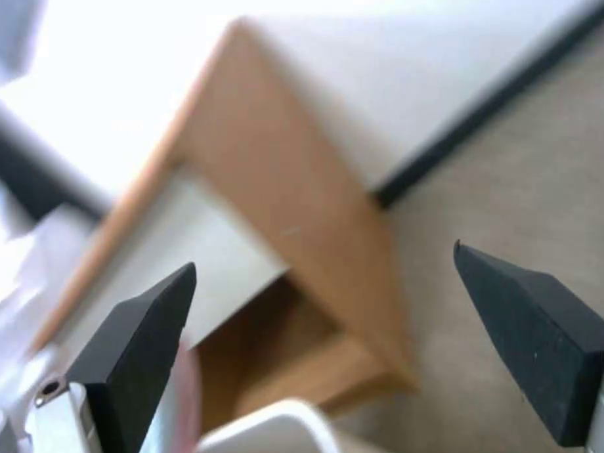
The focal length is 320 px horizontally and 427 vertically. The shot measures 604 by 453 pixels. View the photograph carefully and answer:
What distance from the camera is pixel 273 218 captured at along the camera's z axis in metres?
0.373

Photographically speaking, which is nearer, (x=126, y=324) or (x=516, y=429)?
(x=126, y=324)

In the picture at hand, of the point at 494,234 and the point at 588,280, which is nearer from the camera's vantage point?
the point at 588,280

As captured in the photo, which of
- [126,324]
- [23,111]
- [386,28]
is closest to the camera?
[126,324]

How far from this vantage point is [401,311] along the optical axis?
57.0 centimetres

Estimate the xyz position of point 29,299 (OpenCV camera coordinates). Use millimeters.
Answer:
(-476, 96, 551)

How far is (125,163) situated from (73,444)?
0.740 m

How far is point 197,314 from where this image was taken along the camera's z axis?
0.420 metres

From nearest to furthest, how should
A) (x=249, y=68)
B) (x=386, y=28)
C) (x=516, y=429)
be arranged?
(x=516, y=429), (x=249, y=68), (x=386, y=28)

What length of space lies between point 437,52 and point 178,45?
0.465 metres

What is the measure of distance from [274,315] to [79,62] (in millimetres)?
539

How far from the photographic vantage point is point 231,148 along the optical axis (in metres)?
0.362

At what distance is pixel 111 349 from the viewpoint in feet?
0.262

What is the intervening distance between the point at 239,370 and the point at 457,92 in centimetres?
63.0

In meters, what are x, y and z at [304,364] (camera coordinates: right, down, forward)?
(0.006, 0.190, 0.584)

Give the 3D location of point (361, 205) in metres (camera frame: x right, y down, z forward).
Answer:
(0.118, -0.031, 0.635)

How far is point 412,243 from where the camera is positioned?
2.120 ft

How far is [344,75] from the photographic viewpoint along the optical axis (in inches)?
23.46

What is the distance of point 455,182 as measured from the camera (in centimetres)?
63.5

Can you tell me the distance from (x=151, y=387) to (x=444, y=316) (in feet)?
1.721

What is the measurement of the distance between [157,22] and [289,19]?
9.21 inches

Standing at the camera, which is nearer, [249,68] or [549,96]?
[249,68]

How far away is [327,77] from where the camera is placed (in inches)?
23.55
